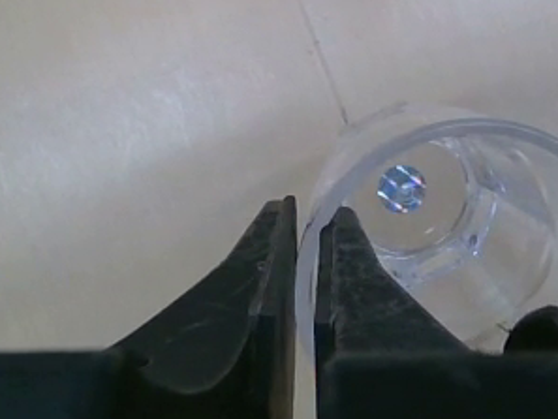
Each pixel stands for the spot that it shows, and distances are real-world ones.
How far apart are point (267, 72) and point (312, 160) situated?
1.50 inches

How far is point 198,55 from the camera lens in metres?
0.282

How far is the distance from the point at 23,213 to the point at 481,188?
0.600 feet

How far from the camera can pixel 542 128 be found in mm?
275

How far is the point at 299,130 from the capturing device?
0.283m

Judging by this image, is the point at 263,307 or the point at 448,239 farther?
the point at 448,239

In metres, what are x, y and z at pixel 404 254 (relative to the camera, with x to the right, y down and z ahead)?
(0.034, 0.012, 0.197)

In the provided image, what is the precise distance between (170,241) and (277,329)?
7.91 inches

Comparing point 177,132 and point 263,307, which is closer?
point 263,307

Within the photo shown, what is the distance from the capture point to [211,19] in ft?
0.918

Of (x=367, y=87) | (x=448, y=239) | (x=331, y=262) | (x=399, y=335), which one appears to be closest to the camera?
(x=399, y=335)

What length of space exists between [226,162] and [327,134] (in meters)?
0.041

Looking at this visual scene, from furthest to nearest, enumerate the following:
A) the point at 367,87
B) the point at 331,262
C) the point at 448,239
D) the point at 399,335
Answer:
the point at 367,87, the point at 448,239, the point at 331,262, the point at 399,335

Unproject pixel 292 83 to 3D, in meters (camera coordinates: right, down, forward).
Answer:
(0.005, -0.049, 0.281)

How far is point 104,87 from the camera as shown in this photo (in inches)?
11.27

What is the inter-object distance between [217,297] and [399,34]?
20.2 cm

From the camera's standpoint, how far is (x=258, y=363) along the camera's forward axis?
0.081m

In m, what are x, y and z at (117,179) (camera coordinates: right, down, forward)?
(-0.062, -0.012, 0.291)

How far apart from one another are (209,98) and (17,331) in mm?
118

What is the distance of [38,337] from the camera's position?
0.301 metres

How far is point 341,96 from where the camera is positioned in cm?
28.0

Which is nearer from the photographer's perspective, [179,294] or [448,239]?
[448,239]

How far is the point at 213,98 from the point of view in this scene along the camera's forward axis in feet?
0.931
